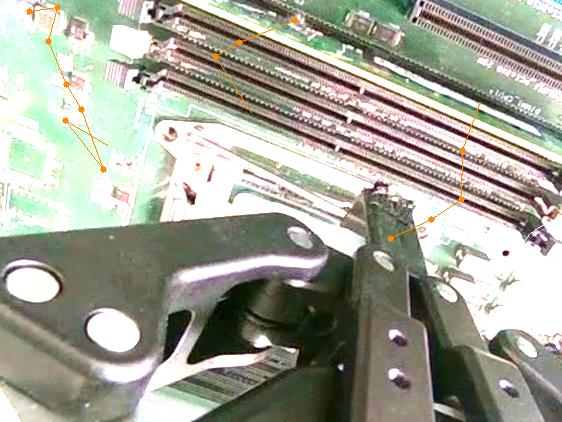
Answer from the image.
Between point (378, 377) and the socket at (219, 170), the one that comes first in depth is point (378, 377).
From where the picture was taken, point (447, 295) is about 12.1 centimeters away.
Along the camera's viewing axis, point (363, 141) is 18.7 centimeters out.
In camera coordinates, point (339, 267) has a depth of 11.8 centimeters.
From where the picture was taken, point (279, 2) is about 17.3 centimeters away.
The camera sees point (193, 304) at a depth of 9.4 centimeters.
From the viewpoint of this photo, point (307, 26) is 16.8 centimeters away.
